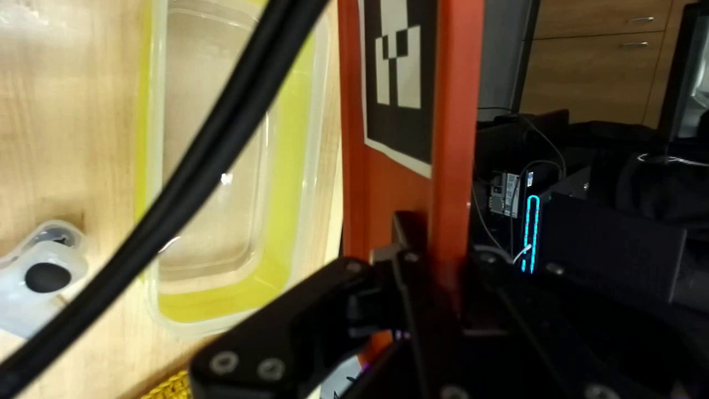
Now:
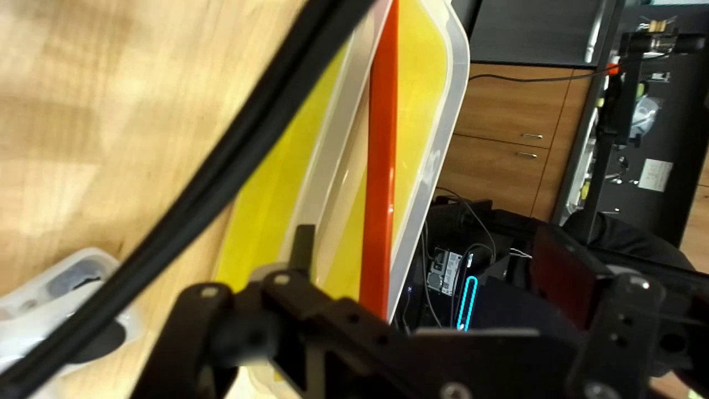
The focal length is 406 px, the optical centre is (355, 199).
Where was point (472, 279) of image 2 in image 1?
[533, 198]
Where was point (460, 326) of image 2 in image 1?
[527, 246]
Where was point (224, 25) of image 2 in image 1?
[113, 35]
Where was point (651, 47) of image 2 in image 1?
out of view
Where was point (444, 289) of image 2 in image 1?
[507, 211]
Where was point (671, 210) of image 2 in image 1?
out of view
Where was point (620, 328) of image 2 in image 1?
on the gripper
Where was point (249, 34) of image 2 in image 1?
[139, 34]
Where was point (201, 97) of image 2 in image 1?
[111, 96]
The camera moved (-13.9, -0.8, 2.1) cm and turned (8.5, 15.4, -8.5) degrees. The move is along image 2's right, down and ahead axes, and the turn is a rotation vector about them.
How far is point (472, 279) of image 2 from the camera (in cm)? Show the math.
Same point in image 1: (533, 198)
Lens distortion: small
Without the rotation = (533, 198) rotated by (-8.5, -15.4, 8.5) degrees = (410, 274)
Shift in x = 410 - 472 = -62 px
Pixels from centre = 410 - 355 = 55 px
Depth = (focal length · move right - pixels from centre · move ahead) / shift = (406 · (-13.9) - 55 · 2.1) / (-62) = (-5643.4 - 115.5) / (-62) = -5758.9 / (-62) = 92.9 cm
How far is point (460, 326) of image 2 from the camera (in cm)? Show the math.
Same point in image 1: (527, 246)
Lens distortion: small
Without the rotation = (527, 246) rotated by (-8.5, -15.4, 8.5) degrees = (400, 319)
Shift in x = 400 - 460 = -60 px
Pixels from centre = 400 - 355 = 45 px
Depth = (focal length · move right - pixels from centre · move ahead) / shift = (406 · (-13.9) - 45 · 2.1) / (-60) = (-5643.4 - 94.5) / (-60) = -5737.9 / (-60) = 95.6 cm
